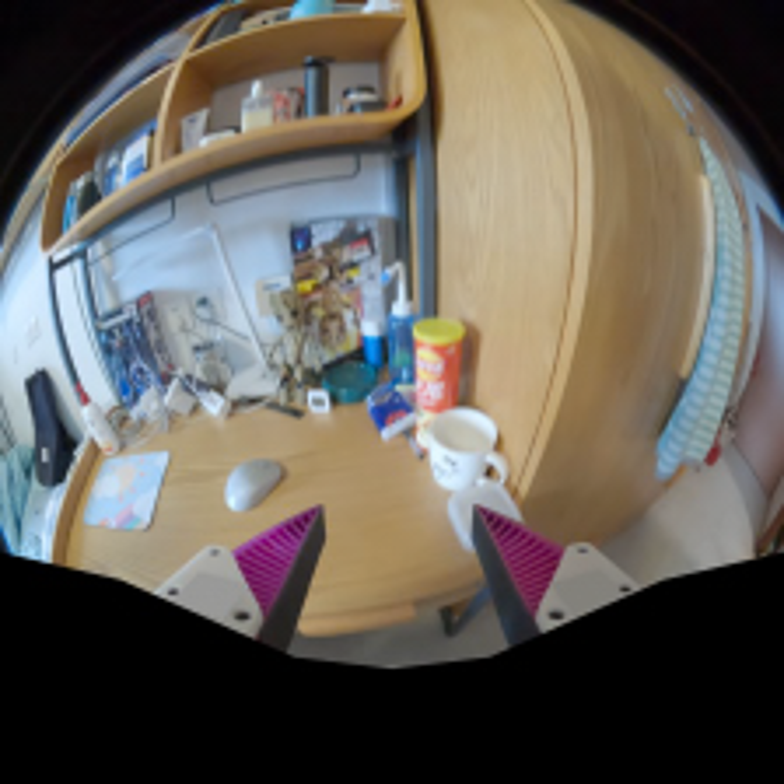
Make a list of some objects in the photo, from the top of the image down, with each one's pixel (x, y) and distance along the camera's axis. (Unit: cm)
1. white plastic lid: [400, 309], 58.4 cm
2. blue pump bottle: [400, 316], 58.5 cm
3. white plastic lid: [369, 327], 65.3 cm
4. red chip canister: [439, 341], 39.8 cm
5. green bowl: [348, 383], 64.7 cm
6. white small cube: [316, 400], 61.2 cm
7. blue small box: [390, 414], 56.6 cm
8. white mug: [463, 453], 38.7 cm
9. gray computer mouse: [250, 484], 42.6 cm

